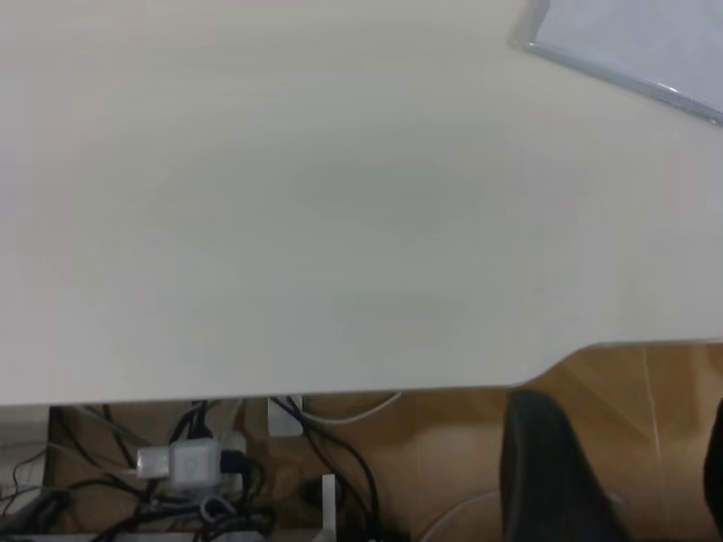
Where in the image do you see a wooden floor, and how far from the camera (in inches)?
Answer:
(476, 451), 52.8 inches
